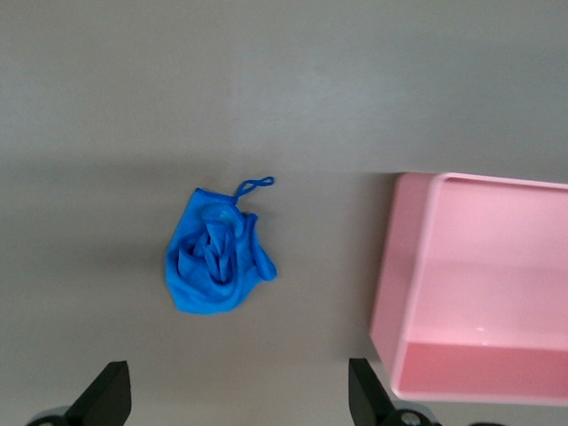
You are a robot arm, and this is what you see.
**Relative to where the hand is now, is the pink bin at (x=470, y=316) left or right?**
right

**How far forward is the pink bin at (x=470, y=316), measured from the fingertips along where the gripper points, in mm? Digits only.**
306

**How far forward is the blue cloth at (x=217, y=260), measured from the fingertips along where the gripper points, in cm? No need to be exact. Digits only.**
25

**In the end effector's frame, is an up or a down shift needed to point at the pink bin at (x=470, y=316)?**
down

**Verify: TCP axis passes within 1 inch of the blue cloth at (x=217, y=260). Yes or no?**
No

